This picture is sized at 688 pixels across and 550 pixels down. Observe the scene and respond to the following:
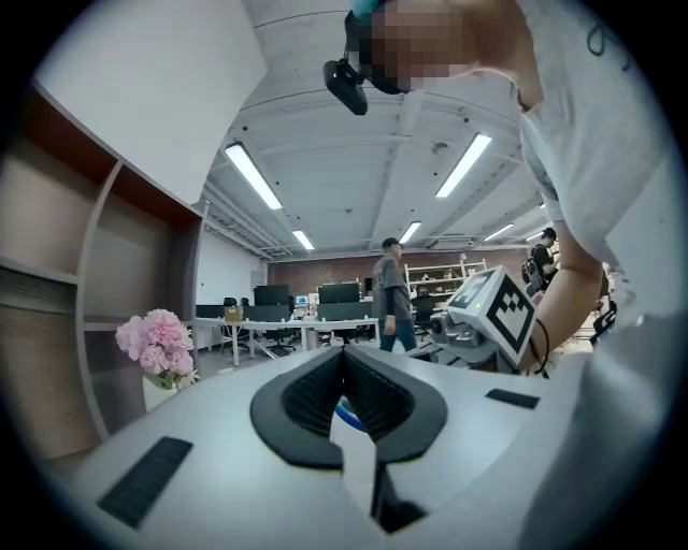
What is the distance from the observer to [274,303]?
247.8 centimetres

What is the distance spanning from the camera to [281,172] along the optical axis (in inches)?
82.67

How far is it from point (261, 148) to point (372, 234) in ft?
10.919

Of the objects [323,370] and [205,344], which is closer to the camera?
[323,370]

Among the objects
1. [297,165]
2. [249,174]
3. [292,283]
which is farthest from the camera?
[292,283]

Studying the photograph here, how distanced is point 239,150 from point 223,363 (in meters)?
3.014

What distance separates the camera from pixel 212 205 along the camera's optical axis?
2.530 metres

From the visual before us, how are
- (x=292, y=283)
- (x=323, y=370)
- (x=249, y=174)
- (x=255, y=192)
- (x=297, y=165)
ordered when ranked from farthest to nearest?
(x=292, y=283), (x=255, y=192), (x=297, y=165), (x=249, y=174), (x=323, y=370)

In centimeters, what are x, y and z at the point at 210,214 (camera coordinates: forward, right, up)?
(276.9, -280.9, 123.3)

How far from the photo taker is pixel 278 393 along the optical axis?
5.5cm

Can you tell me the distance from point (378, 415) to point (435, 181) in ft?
10.724

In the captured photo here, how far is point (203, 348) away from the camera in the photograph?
2.552 m

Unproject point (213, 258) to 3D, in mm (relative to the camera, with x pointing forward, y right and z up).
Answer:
(3185, -3007, 323)

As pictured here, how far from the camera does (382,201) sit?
2.776m

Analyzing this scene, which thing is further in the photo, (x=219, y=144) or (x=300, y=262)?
(x=300, y=262)

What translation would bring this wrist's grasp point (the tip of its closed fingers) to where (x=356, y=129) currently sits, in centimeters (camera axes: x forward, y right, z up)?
(140.7, 15.3, 171.6)

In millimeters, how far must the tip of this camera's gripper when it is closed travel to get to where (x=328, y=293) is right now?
2341

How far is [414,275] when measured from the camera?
4614 millimetres

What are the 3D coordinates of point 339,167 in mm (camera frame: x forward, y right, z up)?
(2126, -49, 1542)

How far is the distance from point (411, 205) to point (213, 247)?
4.567 m

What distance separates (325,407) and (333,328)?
89.84 inches

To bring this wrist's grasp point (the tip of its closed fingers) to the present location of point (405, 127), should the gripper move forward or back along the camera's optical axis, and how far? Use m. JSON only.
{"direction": "forward", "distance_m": 1.195}

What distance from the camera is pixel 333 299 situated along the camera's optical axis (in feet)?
7.858

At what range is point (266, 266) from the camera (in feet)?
16.256

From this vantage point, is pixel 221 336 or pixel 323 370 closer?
pixel 323 370

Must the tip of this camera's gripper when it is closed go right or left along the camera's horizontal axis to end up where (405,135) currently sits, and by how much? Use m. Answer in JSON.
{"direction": "right", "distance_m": 0.692}

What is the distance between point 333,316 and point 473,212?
3.945m
